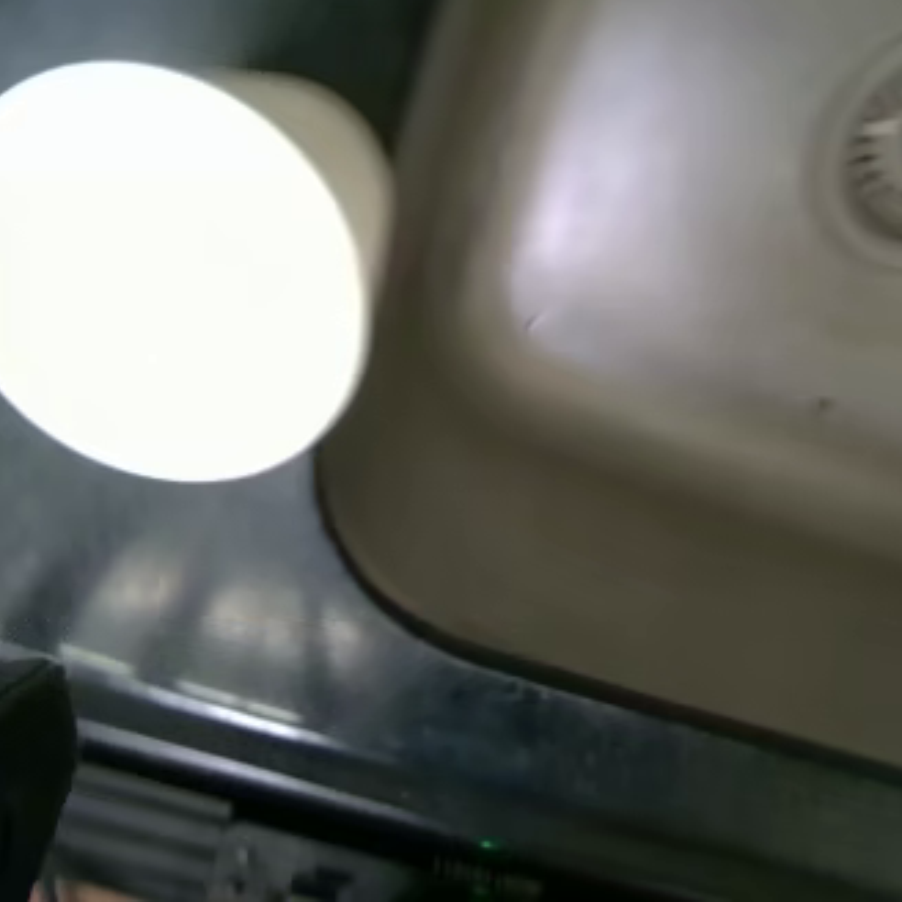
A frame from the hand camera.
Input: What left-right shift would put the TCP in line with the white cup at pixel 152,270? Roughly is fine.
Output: left by 6 cm
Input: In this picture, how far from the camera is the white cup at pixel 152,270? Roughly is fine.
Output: 16 cm
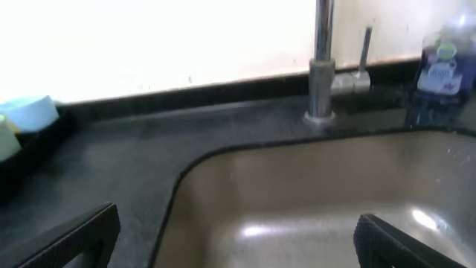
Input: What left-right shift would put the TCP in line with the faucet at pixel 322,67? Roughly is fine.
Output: right by 12 cm
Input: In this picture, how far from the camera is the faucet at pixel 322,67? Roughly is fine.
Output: 36 cm
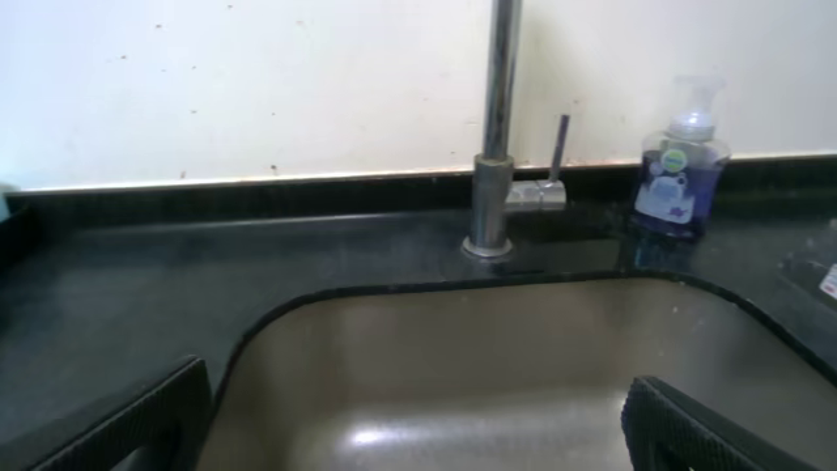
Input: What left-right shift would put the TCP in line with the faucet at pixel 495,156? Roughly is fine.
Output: right by 7 cm
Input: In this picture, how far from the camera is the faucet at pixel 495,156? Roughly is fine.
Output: 40 cm
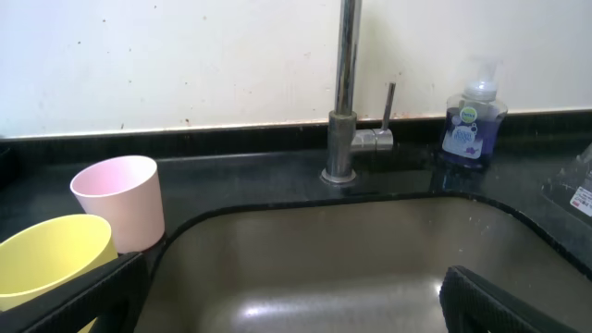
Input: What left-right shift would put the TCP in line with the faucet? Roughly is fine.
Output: right by 6 cm
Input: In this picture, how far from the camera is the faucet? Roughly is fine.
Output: 39 cm
